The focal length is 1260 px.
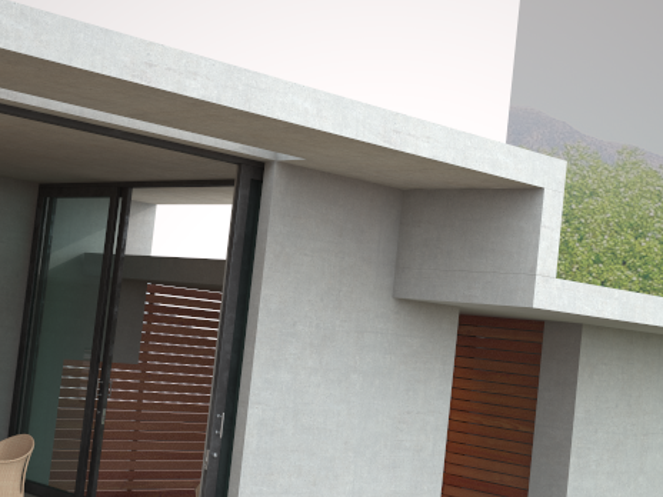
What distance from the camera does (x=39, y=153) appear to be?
11.0 metres

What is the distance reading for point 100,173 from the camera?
12.0 meters

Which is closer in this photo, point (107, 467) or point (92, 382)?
point (92, 382)

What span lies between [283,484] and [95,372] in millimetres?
3388

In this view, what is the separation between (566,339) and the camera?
12600mm

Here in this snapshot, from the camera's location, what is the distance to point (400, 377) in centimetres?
1072

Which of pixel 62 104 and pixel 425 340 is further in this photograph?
pixel 425 340

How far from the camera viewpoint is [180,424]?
1566cm

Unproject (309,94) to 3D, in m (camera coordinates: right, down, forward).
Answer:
(-0.14, -0.96, 7.94)

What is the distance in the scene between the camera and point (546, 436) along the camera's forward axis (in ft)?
41.5

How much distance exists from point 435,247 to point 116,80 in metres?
3.97

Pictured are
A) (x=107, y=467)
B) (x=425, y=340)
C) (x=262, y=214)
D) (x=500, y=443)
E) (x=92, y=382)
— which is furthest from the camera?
(x=107, y=467)

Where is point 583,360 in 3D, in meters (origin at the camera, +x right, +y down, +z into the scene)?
(2.52, 1.12, 12.51)

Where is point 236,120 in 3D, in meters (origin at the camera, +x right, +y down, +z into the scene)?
(-0.60, -0.81, 8.01)

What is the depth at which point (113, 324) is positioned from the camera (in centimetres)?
1255

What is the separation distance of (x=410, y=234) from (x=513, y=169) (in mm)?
1485

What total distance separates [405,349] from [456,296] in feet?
2.90

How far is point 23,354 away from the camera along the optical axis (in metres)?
13.6

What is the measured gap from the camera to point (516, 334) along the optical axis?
43.9 feet

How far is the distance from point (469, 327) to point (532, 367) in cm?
98

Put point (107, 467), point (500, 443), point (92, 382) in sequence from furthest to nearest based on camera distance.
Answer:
point (107, 467) → point (500, 443) → point (92, 382)

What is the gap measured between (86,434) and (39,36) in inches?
261

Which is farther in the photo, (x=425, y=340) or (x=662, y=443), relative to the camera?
(x=662, y=443)
